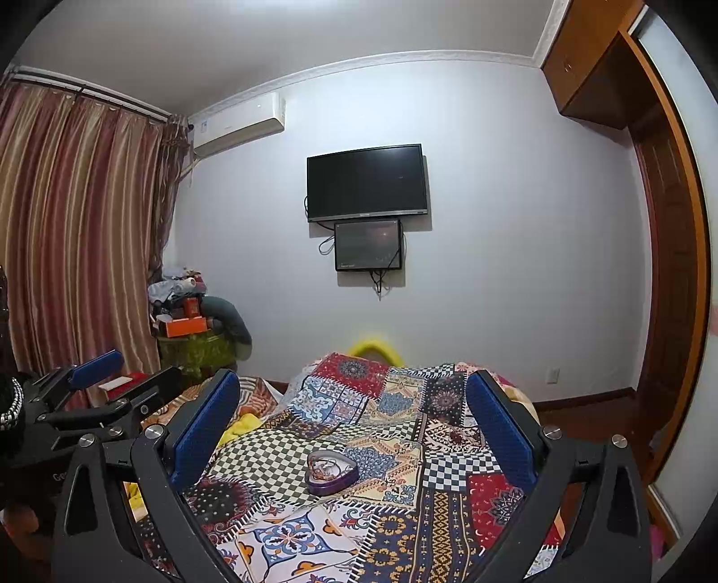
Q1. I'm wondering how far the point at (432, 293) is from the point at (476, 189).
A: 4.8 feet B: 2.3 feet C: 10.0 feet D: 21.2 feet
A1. B

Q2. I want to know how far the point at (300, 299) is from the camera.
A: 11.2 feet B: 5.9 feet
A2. B

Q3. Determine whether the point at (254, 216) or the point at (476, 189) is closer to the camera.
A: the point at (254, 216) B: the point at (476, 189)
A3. B

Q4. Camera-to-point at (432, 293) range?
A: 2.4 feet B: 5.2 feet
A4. B

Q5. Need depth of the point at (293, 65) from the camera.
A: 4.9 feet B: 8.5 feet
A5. A

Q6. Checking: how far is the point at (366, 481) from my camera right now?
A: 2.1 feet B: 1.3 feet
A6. B

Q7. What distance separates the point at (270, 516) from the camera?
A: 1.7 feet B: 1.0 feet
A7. B

